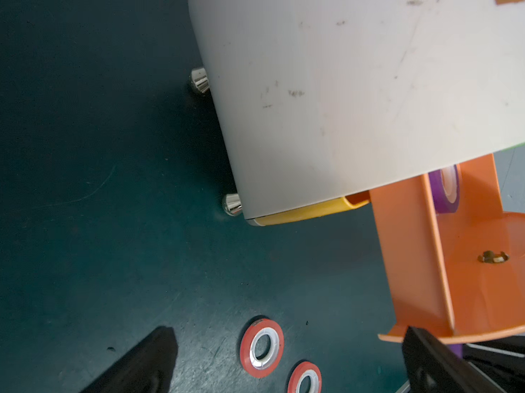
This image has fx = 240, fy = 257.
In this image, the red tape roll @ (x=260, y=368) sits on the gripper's left.
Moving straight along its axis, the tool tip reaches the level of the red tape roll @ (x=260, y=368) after 9.5 cm.
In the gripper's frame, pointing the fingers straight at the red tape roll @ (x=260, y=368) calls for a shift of 3.4 cm left and 17.4 cm down.
